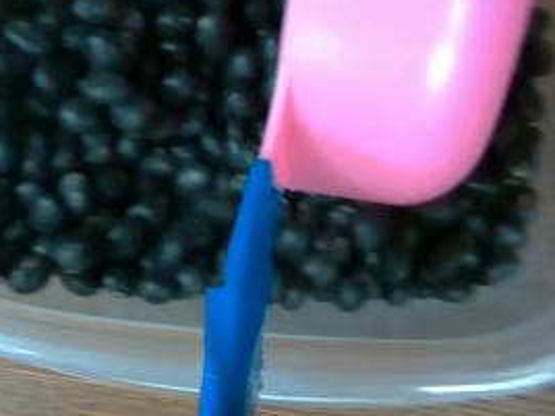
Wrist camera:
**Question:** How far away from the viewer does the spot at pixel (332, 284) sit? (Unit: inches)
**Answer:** 6.0 inches.

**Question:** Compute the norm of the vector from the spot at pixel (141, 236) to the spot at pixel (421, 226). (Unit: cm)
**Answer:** 6.4 centimeters.

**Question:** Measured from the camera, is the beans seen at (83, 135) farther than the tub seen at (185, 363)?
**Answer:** Yes.

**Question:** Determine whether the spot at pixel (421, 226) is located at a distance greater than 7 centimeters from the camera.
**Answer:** Yes.

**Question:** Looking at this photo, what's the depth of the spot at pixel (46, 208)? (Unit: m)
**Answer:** 0.140 meters.

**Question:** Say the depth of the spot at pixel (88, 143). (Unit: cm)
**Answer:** 14.6 centimeters.

